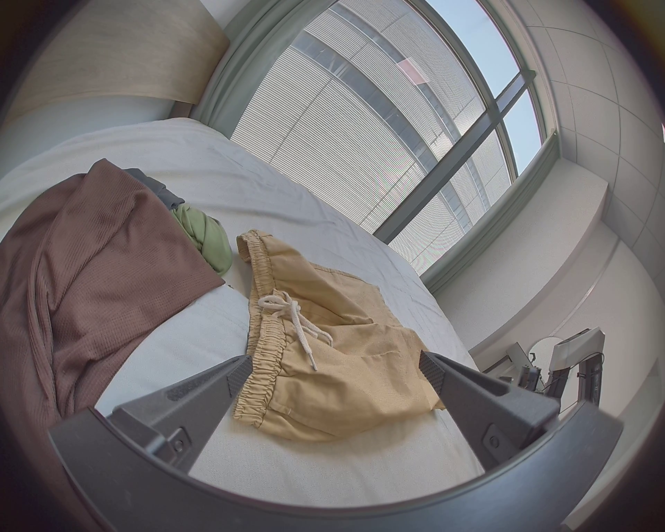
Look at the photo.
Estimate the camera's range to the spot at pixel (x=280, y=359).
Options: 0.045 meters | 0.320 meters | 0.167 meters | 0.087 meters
0.167 meters
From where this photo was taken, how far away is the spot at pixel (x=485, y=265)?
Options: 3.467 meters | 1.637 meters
1.637 meters
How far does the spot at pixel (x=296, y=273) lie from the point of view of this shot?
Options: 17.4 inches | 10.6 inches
10.6 inches
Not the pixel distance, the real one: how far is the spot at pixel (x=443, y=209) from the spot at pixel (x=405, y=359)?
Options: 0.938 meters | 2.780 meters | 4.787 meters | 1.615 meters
1.615 meters
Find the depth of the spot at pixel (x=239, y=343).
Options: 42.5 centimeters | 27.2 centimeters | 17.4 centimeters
17.4 centimeters
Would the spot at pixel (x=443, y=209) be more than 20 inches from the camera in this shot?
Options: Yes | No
Yes
